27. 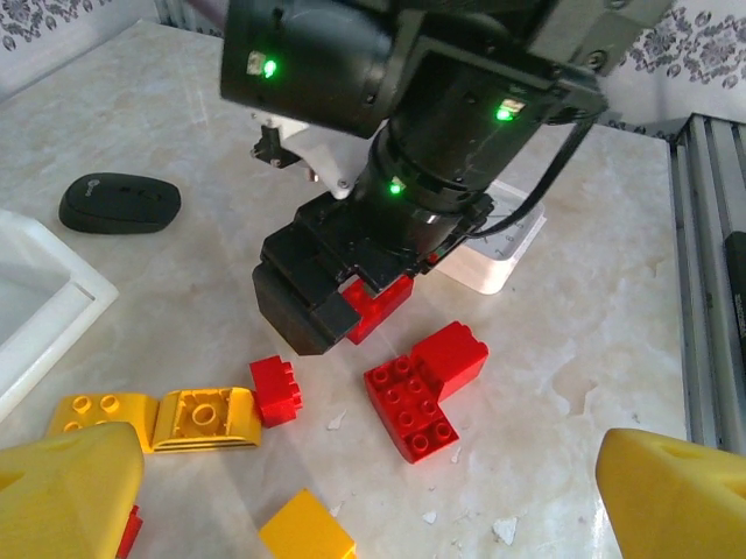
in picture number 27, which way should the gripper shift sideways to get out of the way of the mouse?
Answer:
Right.
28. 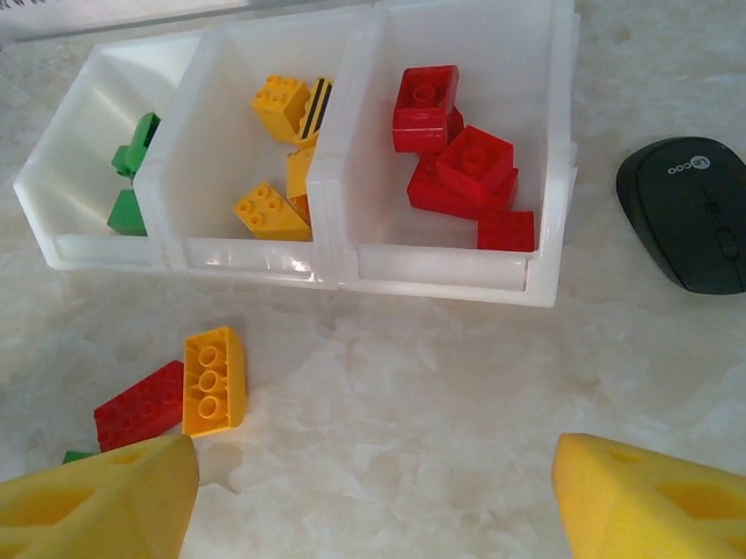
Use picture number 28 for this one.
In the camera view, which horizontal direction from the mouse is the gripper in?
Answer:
Left.
